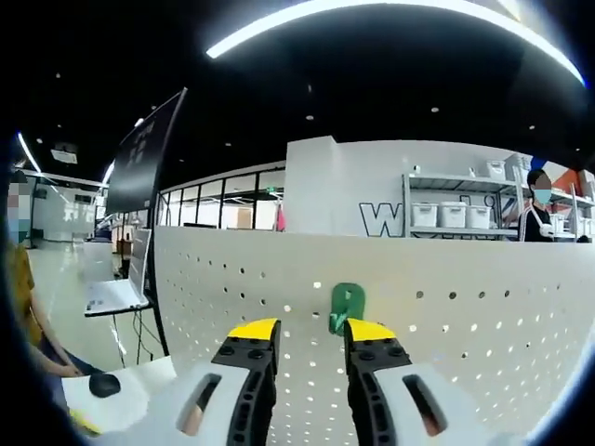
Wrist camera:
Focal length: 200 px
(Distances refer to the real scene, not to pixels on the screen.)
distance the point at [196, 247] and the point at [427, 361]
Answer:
~26.6 centimeters
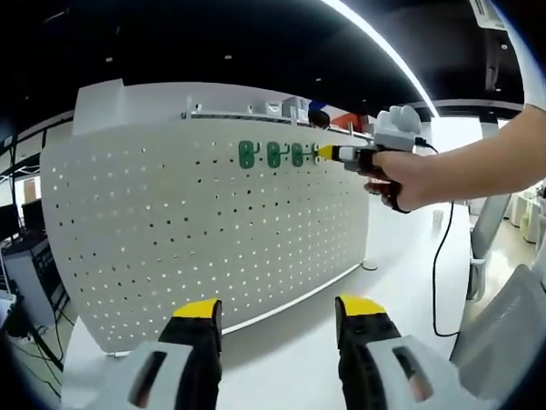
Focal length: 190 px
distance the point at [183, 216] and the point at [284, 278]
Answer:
~23.1 centimeters
